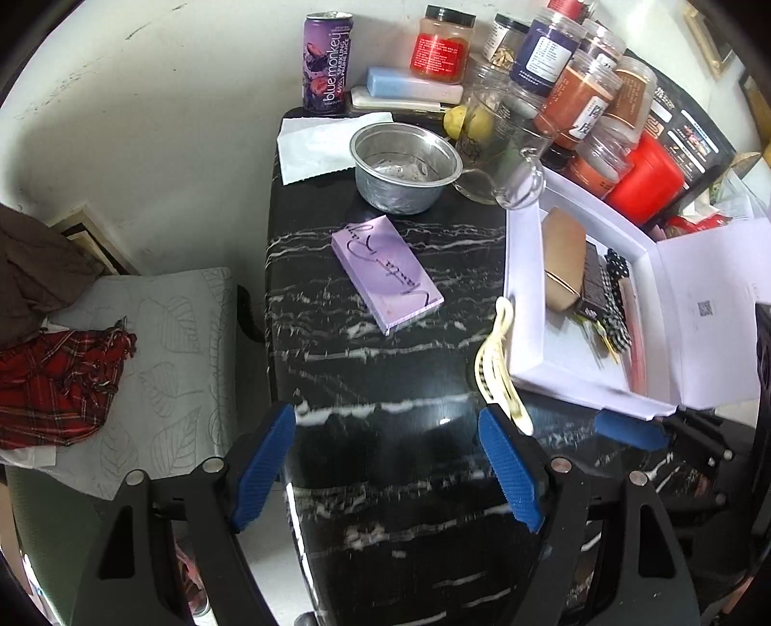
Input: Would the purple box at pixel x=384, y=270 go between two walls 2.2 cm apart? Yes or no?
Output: No
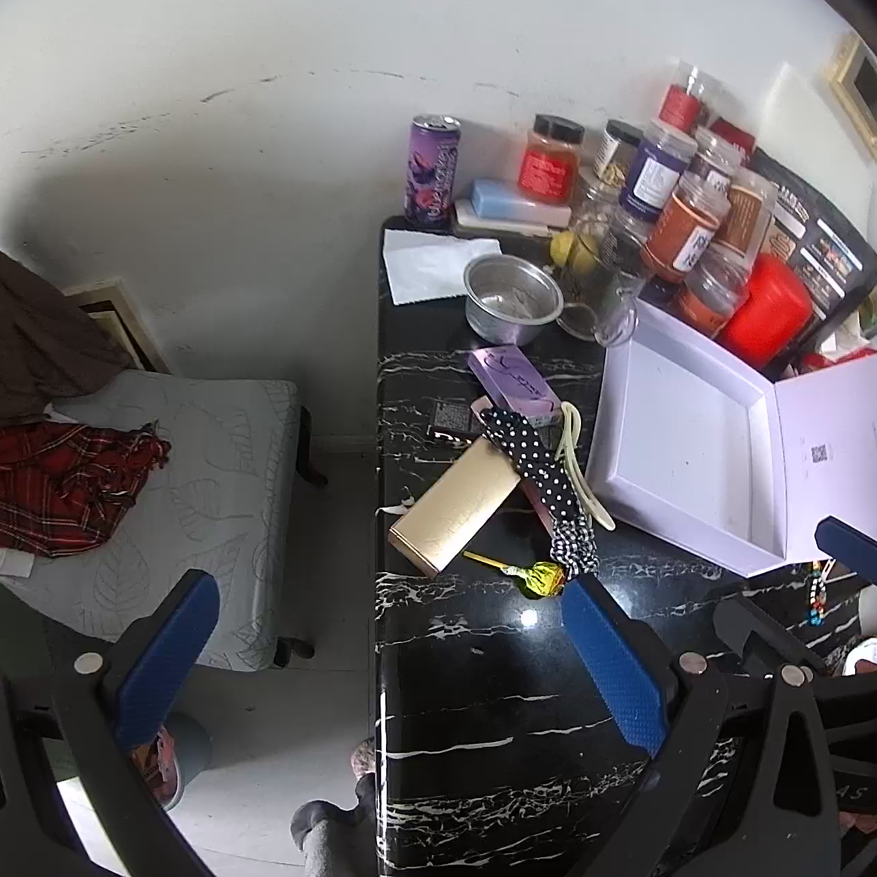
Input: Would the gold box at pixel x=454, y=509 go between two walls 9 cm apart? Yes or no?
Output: Yes
